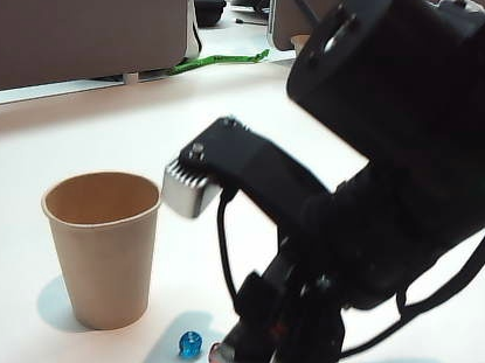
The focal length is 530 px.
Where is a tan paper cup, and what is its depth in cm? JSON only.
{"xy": [101, 214], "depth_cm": 39.0}
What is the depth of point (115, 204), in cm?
39.1
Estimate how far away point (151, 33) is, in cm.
82.4
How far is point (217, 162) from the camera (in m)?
0.264
